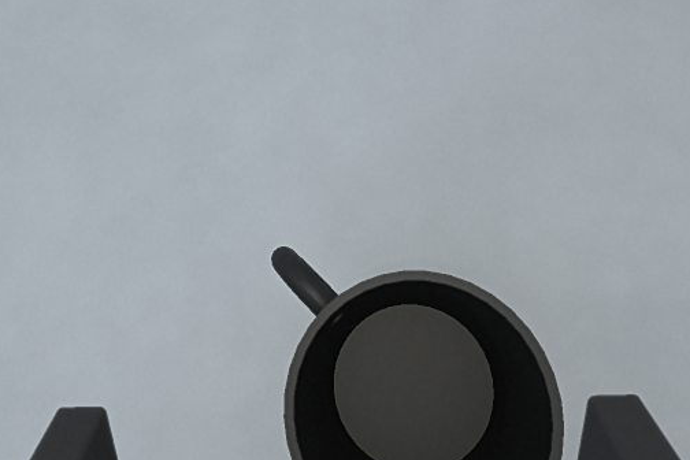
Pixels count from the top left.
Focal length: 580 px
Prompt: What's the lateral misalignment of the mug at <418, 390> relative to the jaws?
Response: About 40 millimeters right, I think.

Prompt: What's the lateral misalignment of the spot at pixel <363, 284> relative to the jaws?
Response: About 8 millimeters right, I think.

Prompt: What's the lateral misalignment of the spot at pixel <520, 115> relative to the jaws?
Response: About 101 millimeters right, I think.

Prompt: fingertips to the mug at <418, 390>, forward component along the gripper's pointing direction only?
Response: Looks like 132 millimeters.

